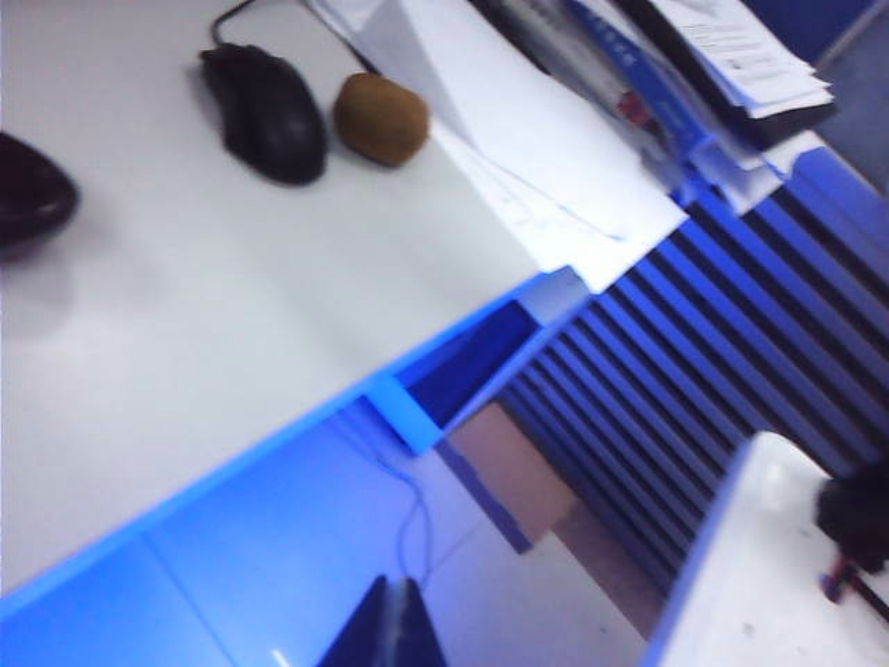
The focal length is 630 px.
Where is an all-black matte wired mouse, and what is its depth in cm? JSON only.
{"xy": [272, 125], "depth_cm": 38.8}
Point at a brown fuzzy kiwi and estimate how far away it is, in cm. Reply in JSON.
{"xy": [381, 118], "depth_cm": 42.9}
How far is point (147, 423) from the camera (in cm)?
28.1
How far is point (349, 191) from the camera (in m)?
0.429
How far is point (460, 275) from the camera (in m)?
0.433
